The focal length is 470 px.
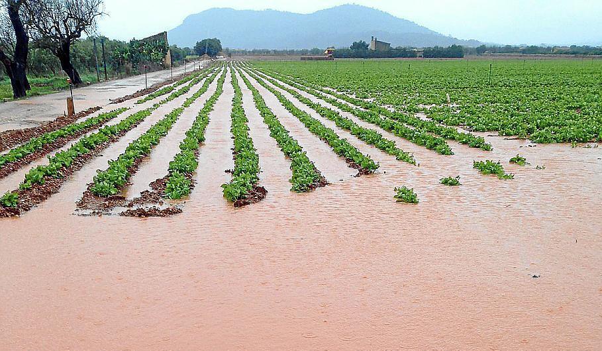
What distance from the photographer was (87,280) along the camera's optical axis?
18.4 ft

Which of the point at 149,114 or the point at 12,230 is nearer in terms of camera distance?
the point at 12,230

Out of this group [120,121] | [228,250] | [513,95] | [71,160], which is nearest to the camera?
[228,250]

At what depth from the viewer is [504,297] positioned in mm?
5195

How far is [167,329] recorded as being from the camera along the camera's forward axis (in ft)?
15.2

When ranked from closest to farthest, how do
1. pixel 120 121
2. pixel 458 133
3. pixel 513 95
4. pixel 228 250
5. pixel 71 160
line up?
pixel 228 250, pixel 71 160, pixel 458 133, pixel 120 121, pixel 513 95

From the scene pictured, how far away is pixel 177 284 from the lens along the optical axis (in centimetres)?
550

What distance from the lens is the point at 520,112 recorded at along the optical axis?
18.4m

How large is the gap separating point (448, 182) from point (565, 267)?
11.8 feet

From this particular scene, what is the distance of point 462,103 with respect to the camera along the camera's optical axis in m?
21.9

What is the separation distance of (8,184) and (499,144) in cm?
1212

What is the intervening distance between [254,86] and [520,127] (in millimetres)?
22808

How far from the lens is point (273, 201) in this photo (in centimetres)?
841

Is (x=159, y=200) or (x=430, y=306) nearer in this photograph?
(x=430, y=306)

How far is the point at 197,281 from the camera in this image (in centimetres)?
559

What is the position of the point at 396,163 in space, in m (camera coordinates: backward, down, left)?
(-11.07, -0.27, -2.24)

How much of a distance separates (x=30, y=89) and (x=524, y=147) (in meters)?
30.9

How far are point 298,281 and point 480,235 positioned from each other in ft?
9.83

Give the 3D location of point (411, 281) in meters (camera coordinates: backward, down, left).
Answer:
(-5.55, 1.25, -1.30)

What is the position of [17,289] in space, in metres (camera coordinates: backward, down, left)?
(-5.42, 1.31, 3.26)

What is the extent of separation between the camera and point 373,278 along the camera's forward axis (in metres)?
5.64

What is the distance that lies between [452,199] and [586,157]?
530 centimetres

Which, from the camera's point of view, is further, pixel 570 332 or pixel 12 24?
pixel 12 24
